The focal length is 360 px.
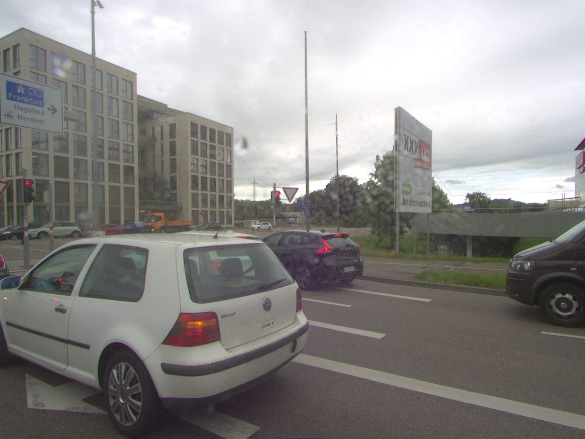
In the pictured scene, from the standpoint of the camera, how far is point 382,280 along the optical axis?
32.8 ft

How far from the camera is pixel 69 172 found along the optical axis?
179 ft

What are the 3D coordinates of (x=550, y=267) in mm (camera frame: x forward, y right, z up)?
(5599, 4123, -736)

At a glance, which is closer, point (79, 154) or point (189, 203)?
point (79, 154)

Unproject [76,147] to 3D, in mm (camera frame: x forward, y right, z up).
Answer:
(55602, -32666, 10353)

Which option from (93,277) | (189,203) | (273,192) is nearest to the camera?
(93,277)

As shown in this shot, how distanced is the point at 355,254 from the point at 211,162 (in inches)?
2967

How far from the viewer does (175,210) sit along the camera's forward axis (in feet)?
252

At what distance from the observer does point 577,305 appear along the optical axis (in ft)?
17.6

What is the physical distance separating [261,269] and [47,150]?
59.9 meters

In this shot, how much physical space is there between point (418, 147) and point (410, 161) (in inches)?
56.2

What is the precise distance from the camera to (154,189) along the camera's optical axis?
239ft

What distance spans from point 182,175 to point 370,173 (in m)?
52.4

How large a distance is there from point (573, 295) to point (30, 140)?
61004 millimetres

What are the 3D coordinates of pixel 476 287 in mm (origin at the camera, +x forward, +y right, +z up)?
(8535, 4482, -1595)

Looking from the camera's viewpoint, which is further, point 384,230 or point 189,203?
point 189,203

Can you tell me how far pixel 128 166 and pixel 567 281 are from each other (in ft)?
219

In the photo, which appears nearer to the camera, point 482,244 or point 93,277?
point 93,277

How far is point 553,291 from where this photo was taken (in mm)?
5571

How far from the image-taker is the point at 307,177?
64.1 ft

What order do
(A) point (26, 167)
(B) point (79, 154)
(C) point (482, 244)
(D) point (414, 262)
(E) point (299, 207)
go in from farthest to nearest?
(B) point (79, 154), (A) point (26, 167), (C) point (482, 244), (E) point (299, 207), (D) point (414, 262)

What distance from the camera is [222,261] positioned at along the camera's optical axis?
3112 mm

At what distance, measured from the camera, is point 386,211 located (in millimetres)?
30556
